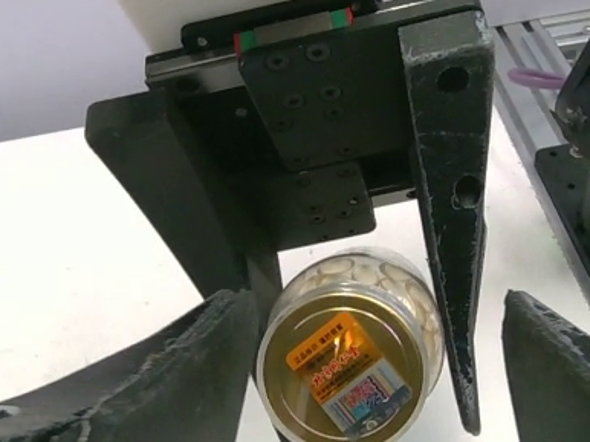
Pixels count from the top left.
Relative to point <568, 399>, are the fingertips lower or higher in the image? In the image, the fingertips appear higher than point <568, 399>.
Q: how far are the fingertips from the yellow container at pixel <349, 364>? Distance is 2cm.
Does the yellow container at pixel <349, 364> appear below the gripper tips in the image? Yes.
